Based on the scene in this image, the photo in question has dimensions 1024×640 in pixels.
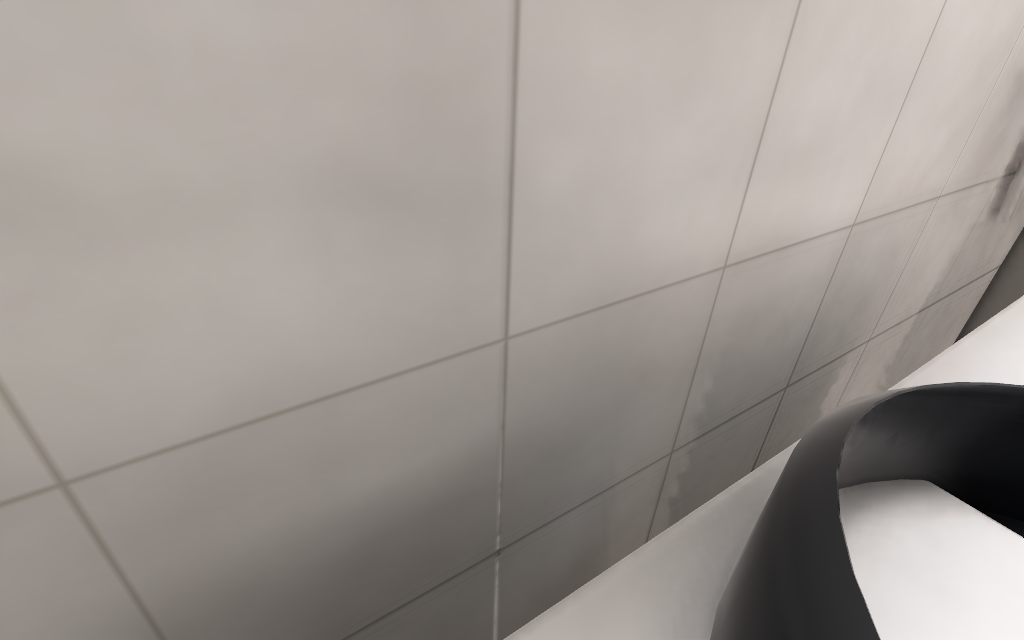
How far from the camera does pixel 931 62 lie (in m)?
0.621

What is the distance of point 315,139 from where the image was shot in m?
0.271

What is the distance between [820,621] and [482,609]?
55.3cm

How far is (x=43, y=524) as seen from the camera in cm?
28.5

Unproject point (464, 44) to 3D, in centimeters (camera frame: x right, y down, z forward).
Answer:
(-2.8, -16.4, 29.2)

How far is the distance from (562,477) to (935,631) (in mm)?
362

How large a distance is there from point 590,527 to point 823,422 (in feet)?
1.609

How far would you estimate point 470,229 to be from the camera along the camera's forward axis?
0.354 m

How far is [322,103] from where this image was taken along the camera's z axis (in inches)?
10.44

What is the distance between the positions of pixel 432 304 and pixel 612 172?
0.605 ft

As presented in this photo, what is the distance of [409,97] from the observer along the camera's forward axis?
0.289 m

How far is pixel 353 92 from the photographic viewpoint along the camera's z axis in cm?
27.1

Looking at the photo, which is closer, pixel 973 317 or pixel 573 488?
pixel 573 488

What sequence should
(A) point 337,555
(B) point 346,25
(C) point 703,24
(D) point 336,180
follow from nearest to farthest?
(B) point 346,25, (D) point 336,180, (C) point 703,24, (A) point 337,555

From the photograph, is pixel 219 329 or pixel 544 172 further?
pixel 544 172

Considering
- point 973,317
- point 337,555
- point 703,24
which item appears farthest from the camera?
point 973,317

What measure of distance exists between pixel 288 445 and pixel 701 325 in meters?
0.474

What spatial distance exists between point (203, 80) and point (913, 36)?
2.395 feet

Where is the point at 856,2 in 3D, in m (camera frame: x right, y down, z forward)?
(0.338, -0.311, 0.481)

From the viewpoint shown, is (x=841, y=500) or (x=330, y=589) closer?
(x=841, y=500)

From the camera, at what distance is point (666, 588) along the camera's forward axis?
281mm

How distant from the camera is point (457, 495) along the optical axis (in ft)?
1.601

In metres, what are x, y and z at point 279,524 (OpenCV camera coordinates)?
(-0.181, 0.159, 0.381)
